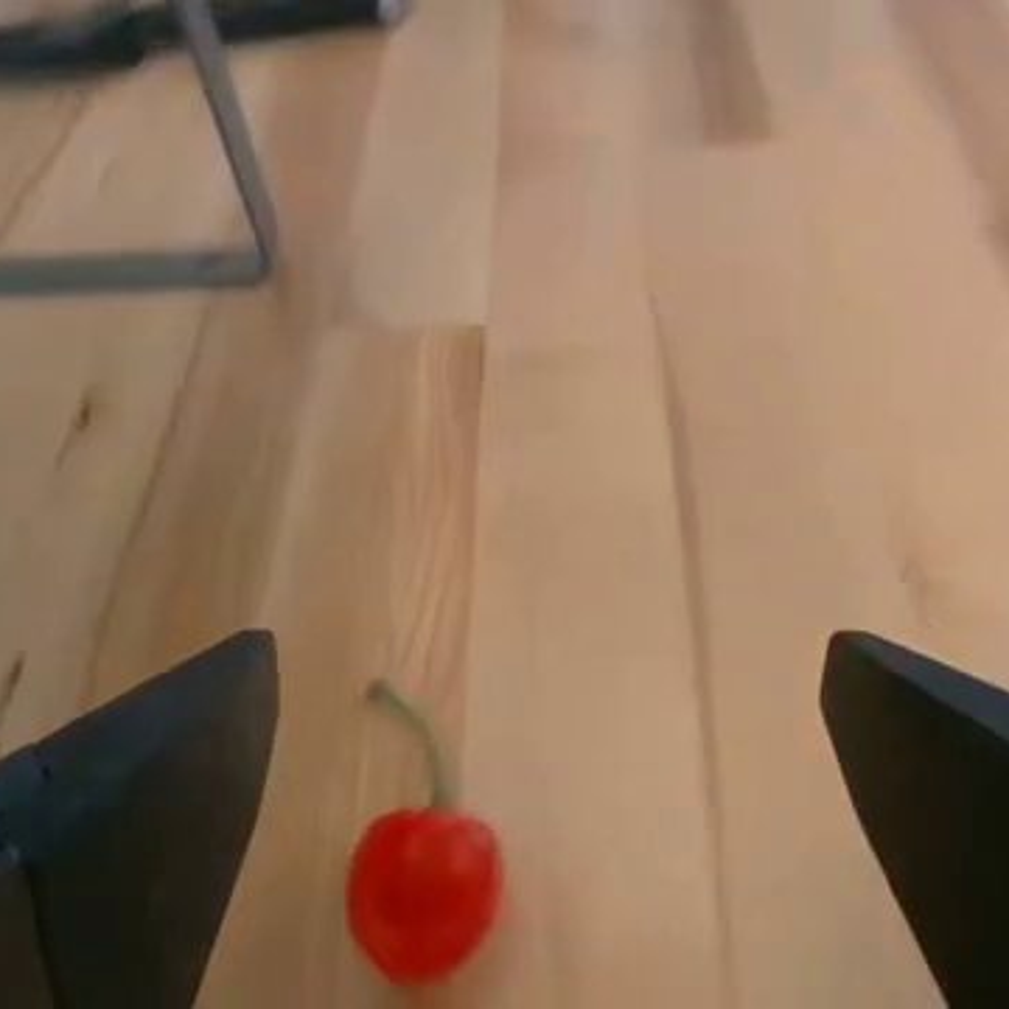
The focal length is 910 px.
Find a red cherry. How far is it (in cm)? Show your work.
Position in the image: (421, 895)
Endpoints: (364, 831), (498, 845)
Span in the image = sqrt((498 - 364)^2 + (845 - 831)^2) = 135 px
Physical span: about 2.2 cm
Depth = focal length * physical span / span in the image = 910 * 2.2 / 135 = 14.8 cm
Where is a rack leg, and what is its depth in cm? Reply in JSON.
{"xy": [236, 144], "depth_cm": 26.2}
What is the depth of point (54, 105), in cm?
33.6
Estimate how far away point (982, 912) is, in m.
0.080
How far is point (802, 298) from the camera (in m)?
0.234
